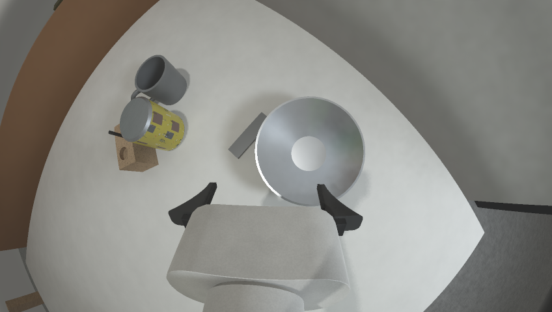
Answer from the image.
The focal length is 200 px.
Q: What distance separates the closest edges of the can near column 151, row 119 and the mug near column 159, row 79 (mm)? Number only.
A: 19
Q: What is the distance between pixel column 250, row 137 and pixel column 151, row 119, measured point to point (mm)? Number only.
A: 165
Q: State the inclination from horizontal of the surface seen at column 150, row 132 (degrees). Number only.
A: 89
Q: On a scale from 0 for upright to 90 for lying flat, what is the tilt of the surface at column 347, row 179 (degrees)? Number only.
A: 44
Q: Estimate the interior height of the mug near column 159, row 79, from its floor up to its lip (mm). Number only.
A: 80
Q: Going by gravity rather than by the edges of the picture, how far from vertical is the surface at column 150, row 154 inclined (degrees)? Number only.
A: 0
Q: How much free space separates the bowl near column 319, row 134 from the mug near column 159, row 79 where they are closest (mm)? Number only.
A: 188
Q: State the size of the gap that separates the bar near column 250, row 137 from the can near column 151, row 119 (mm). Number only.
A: 96
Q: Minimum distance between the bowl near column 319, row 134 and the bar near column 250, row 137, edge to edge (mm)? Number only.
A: 33
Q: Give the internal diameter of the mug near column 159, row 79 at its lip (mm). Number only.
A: 67
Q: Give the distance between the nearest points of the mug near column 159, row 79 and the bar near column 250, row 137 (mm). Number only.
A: 153
